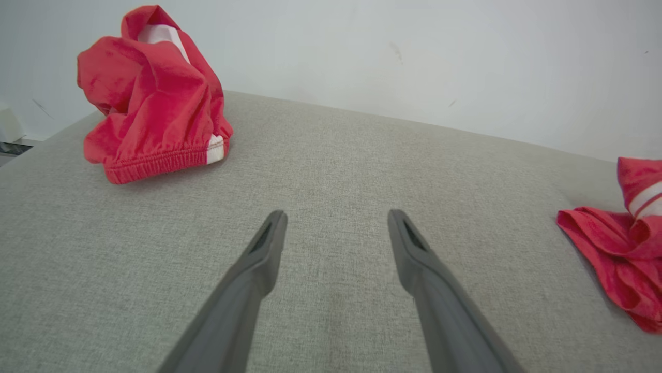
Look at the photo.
point (137, 202) depth from viewpoint ... 20 centimetres.
distance between point (295, 232) and point (117, 227) ... 13 centimetres.
point (168, 82) depth from viewpoint ... 21 centimetres.
